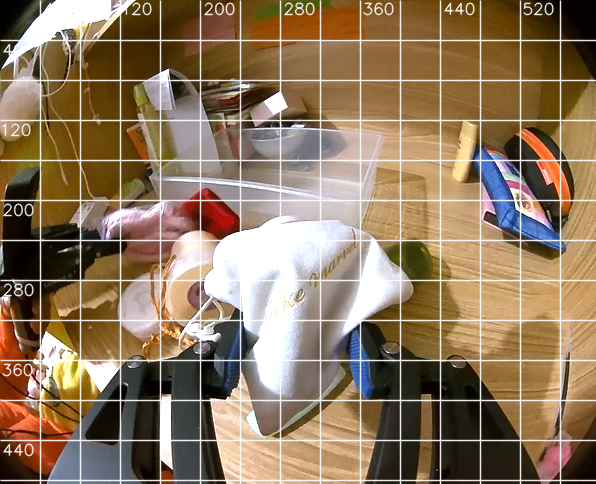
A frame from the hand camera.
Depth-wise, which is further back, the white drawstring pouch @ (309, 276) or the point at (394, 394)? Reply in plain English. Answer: The white drawstring pouch @ (309, 276) is deeper.
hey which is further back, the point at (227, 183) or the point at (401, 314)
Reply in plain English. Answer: The point at (227, 183) is further.
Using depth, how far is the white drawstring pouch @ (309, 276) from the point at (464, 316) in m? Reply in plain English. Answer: It's about 0.159 metres.
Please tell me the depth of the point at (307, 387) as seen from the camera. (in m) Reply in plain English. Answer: Looks like 0.088 metres.
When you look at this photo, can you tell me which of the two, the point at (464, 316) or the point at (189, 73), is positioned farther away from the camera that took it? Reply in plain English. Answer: The point at (189, 73) is the more distant one.
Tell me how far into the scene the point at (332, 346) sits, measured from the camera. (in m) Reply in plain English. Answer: 0.096 metres from the camera.
